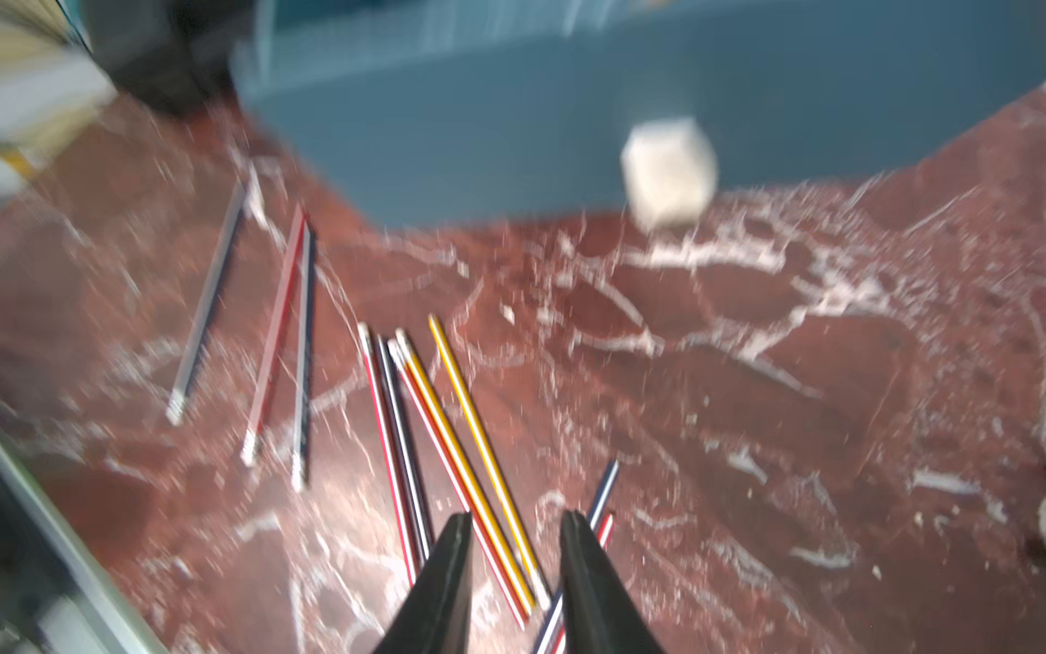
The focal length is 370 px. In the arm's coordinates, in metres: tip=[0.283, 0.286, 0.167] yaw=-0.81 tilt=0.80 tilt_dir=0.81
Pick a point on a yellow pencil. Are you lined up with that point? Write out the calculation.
Yellow pencil: at (467, 470)
Where the gripper would land if it went straight down: (528, 486)
Gap right in the picture ~ -0.041 m
Gap up in the picture ~ 0.010 m
Picture right, in the arm's axes = (cos(yaw), sin(yaw)) = (cos(-0.81), sin(-0.81)) = (0.689, -0.724)
Picture up, in the arm's axes = (-sin(yaw), cos(yaw)) = (0.724, 0.689)
Move = gap right * picture right + gap up * picture up = -0.041 * (0.689, -0.724) + 0.010 * (0.724, 0.689) = (-0.021, 0.037) m
New position = tip + move = (0.283, 0.286) + (-0.021, 0.037) = (0.262, 0.323) m
Length of the move = sqrt((-0.021)**2 + 0.037**2) = 0.043 m
Lined up (within 0.02 m)? 0.043 >= 0.02, so no
